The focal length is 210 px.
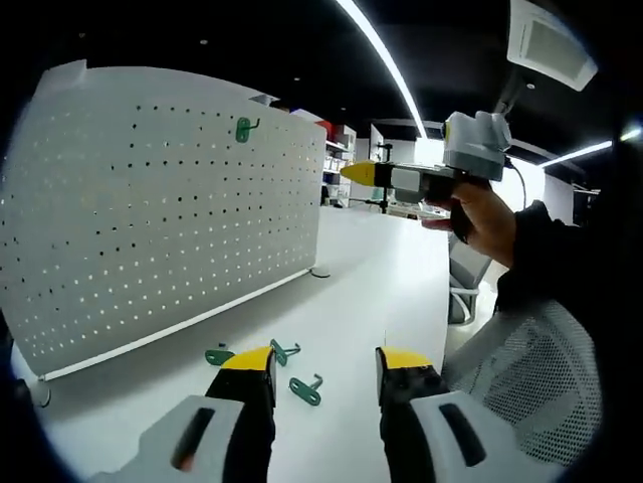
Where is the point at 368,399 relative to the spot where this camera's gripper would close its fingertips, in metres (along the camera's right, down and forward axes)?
(0.056, 0.129, 0.080)

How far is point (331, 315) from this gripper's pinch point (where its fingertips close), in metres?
0.265

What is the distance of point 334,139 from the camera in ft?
14.526

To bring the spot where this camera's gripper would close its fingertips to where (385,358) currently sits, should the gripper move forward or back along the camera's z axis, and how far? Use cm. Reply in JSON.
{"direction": "back", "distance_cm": 3.1}

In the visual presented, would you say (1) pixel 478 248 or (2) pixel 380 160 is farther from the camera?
(2) pixel 380 160

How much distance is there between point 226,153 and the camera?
281mm

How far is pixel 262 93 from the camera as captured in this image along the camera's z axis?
279.1 centimetres

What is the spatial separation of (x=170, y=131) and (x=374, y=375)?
42.5 cm

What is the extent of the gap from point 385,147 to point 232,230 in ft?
6.976

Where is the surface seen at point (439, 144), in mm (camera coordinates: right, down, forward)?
(3044, -2762, 4504)

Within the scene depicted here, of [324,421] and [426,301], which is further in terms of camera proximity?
[426,301]

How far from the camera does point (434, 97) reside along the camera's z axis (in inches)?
108.93

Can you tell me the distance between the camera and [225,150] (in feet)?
0.914

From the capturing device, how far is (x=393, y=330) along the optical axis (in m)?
0.342

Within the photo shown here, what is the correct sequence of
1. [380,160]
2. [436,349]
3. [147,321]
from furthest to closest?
[380,160], [436,349], [147,321]

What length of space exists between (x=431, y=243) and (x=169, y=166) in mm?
1133

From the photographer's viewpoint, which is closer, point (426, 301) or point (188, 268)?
point (188, 268)

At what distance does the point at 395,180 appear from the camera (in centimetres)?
19.9

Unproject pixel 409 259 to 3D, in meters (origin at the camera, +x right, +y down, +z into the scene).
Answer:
(0.309, 0.034, 0.726)

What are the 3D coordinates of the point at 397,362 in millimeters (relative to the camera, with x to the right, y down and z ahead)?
(36, 54, 88)

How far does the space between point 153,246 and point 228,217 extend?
0.441ft

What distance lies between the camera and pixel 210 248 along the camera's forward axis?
0.305 meters

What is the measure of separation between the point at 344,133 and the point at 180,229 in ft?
16.313

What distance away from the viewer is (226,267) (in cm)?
34.0

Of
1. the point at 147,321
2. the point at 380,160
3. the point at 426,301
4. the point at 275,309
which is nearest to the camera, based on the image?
the point at 147,321

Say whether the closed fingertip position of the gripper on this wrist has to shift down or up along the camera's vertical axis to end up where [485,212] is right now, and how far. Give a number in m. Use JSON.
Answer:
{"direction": "up", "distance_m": 0.088}

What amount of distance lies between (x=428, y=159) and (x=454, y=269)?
4694 mm
